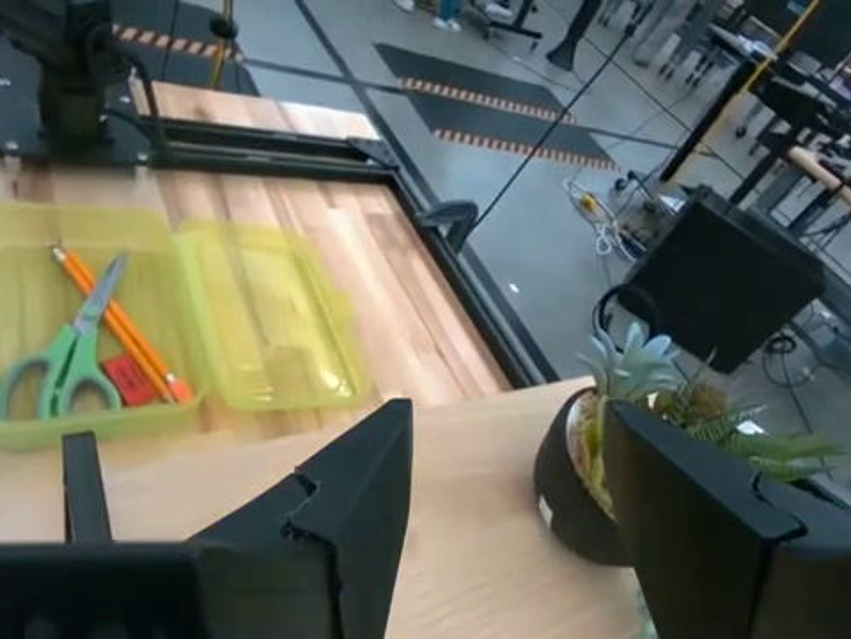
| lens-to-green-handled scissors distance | 42 cm |
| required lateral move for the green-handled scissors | left |
